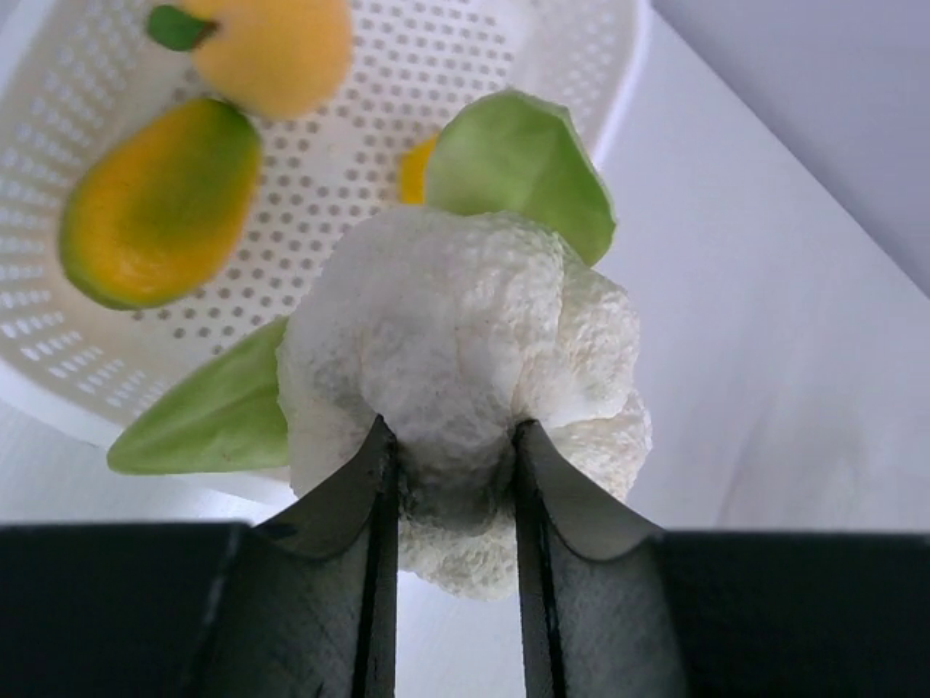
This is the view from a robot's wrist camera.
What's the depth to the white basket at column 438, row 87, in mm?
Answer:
~359 millimeters.
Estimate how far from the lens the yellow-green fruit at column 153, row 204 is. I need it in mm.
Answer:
~241 millimeters.
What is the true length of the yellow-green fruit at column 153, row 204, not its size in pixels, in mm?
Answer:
~109 millimeters.
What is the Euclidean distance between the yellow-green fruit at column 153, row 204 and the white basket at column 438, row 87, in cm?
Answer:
~19.4 centimeters.
